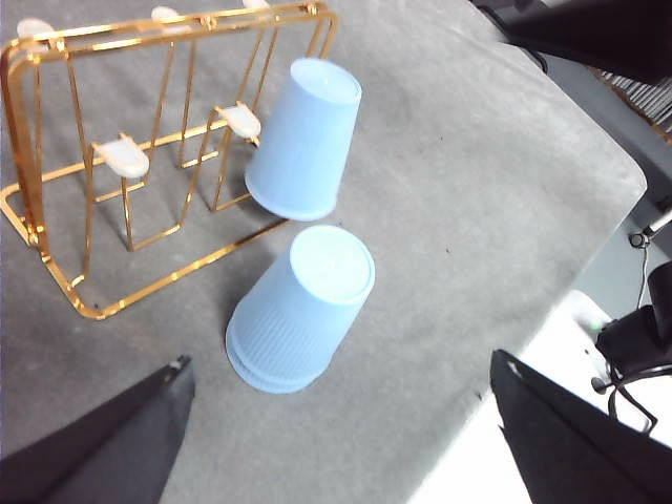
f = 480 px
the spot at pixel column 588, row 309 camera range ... 22.3 in
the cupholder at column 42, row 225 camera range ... 12.6 in
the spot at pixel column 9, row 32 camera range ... 17.5 in
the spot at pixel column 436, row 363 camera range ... 17.3 in
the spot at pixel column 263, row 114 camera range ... 20.6 in
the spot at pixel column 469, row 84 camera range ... 29.4 in
